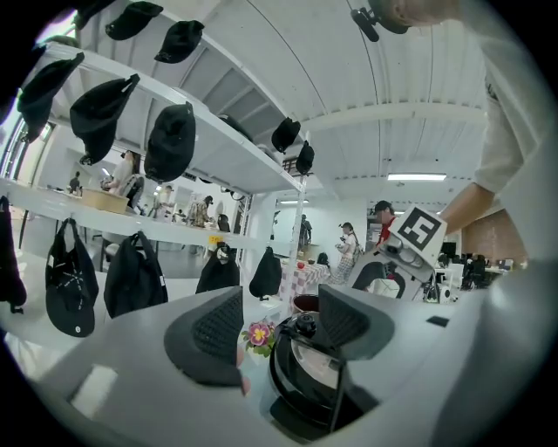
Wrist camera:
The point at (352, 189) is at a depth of 3654mm.
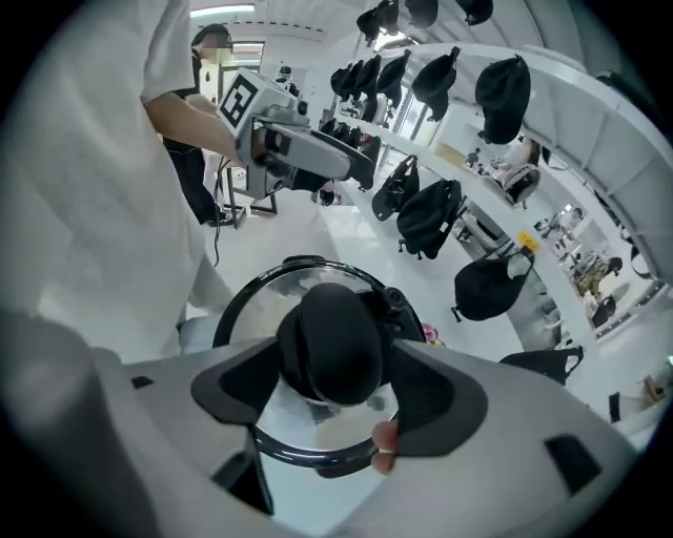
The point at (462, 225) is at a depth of 1250mm.
